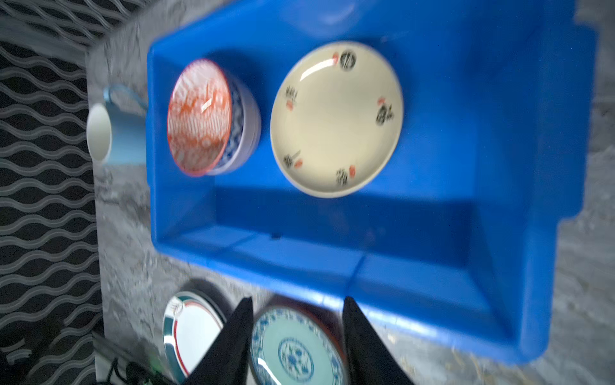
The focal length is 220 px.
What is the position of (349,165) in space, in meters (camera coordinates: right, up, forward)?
(0.058, 0.022, 0.240)

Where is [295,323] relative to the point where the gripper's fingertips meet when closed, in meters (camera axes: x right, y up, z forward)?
(-0.001, -0.122, 0.196)

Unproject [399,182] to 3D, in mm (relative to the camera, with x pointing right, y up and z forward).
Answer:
(107, 4, 224)

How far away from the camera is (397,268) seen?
205 millimetres

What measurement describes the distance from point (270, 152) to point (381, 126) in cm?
14.7

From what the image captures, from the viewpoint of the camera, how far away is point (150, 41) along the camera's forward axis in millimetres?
428

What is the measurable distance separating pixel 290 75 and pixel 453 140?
182mm

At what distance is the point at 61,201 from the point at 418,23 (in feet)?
2.764

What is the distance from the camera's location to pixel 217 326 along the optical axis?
350mm

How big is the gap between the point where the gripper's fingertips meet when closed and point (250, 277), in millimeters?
119

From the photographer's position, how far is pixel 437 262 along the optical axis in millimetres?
211

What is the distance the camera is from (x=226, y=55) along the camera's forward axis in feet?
0.861

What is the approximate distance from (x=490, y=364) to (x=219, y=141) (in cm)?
36.4

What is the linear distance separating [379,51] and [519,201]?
0.181 meters

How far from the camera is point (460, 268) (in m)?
0.202

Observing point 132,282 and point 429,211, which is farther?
point 132,282

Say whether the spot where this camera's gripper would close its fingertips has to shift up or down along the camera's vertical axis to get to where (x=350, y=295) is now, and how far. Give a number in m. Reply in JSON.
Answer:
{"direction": "down", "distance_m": 0.026}

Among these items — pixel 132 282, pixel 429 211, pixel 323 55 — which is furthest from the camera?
pixel 132 282

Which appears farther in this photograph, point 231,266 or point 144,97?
point 144,97

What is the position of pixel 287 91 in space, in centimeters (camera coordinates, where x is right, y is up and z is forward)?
(-1.1, 10.8, 26.0)

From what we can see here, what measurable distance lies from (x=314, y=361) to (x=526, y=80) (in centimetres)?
33.2

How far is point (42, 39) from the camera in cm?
53.6

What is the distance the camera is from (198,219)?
32.1cm

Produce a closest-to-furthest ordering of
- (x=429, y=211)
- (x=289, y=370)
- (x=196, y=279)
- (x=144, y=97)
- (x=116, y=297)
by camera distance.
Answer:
(x=429, y=211) → (x=289, y=370) → (x=196, y=279) → (x=144, y=97) → (x=116, y=297)

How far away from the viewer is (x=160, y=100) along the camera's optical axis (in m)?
0.271

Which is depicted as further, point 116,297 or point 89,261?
point 89,261

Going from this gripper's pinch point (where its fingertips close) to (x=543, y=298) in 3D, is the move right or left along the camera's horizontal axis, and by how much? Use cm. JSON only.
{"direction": "right", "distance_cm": 12.7}
